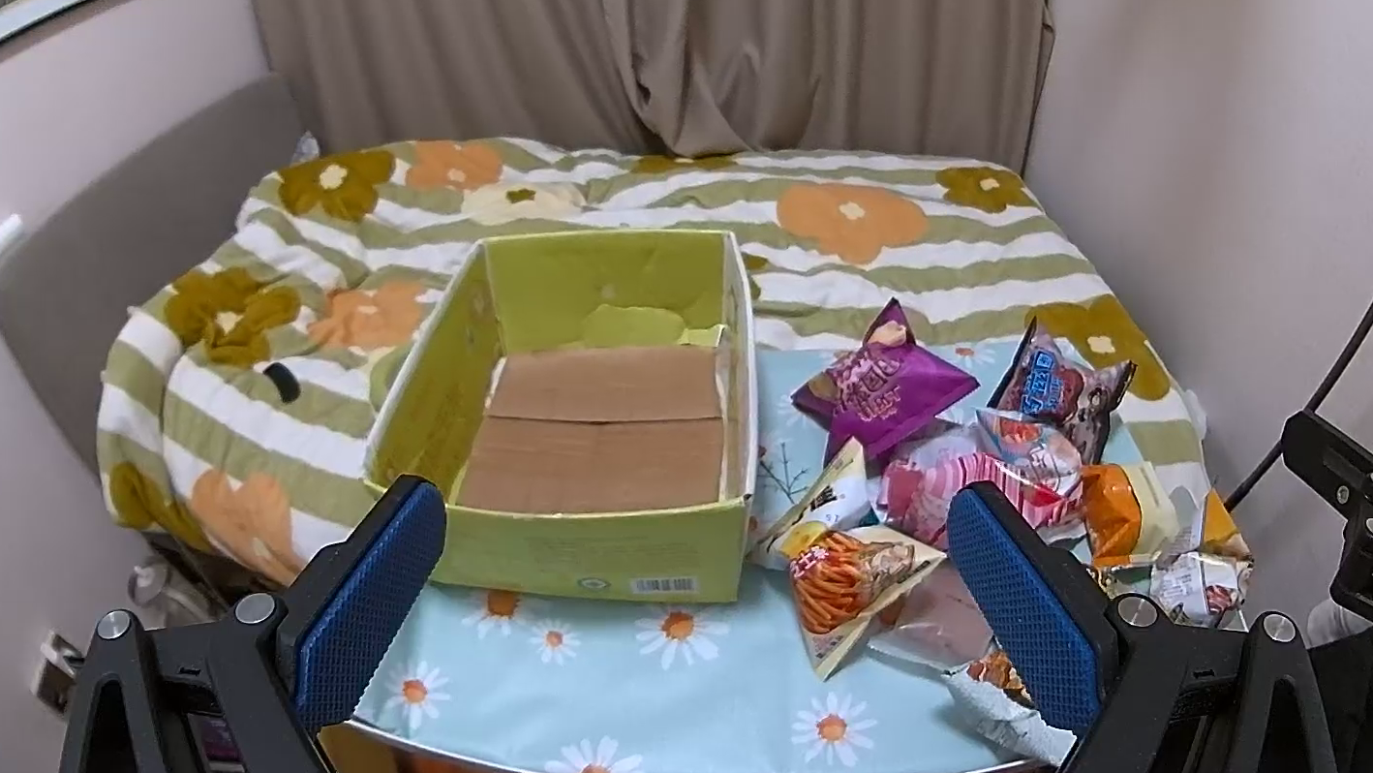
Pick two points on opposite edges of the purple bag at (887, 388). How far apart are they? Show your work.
Physical size ≈ 11.2 cm
Edge pixels: (826, 447), (928, 349)
Size in pixels = sqrt((928 - 826)^2 + (447 - 349)^2) = 141 px
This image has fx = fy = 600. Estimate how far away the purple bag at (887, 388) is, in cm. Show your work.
Depth = focal length * physical size / size in pixels = 600 * 11.2 / 141 = 47.7 cm
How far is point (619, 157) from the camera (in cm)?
146.8
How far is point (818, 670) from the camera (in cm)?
33.5
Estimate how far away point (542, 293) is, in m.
0.579
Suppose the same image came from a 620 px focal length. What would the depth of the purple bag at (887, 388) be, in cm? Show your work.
Depth = focal length * physical size / size in pixels = 620 * 11.2 / 141 = 49.2 cm
